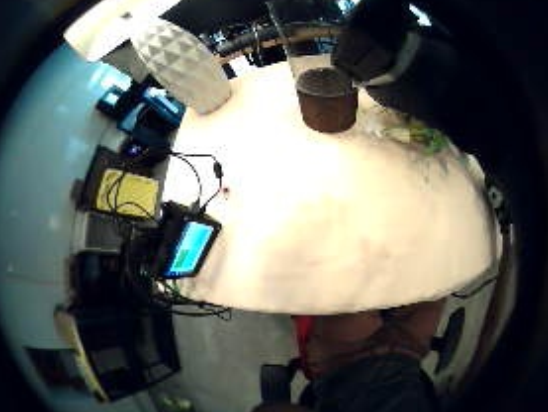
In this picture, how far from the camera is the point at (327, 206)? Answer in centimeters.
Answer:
About 24.5 cm.
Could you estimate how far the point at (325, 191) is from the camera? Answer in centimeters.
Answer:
Roughly 25.3 cm.
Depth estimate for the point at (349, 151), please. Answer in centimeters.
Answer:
The depth is 25.7 cm.
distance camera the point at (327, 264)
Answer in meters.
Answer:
Somewhere near 0.224 m.
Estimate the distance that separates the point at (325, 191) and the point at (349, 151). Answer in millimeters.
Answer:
Roughly 86 mm.
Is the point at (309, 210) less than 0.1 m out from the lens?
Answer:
No.
